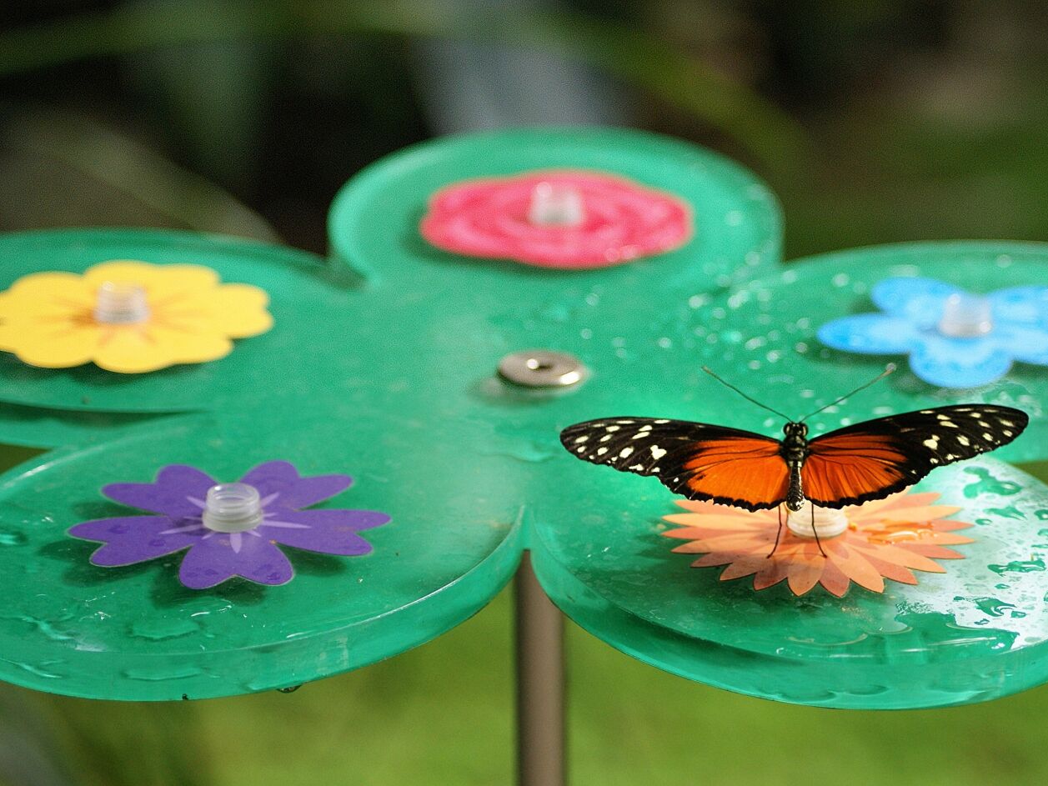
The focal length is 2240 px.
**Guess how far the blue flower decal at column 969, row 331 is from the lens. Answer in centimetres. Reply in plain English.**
Estimated at 43.1 cm.

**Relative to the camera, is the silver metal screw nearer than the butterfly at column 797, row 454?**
no

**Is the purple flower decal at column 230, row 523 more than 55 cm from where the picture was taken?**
no

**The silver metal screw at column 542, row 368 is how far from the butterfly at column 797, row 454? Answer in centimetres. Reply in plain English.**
8.9 cm or so.

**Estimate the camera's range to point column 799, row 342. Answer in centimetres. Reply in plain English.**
Roughly 43.6 cm from the viewpoint.

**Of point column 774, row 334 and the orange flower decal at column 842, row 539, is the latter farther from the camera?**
no

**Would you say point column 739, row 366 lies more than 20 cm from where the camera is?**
yes

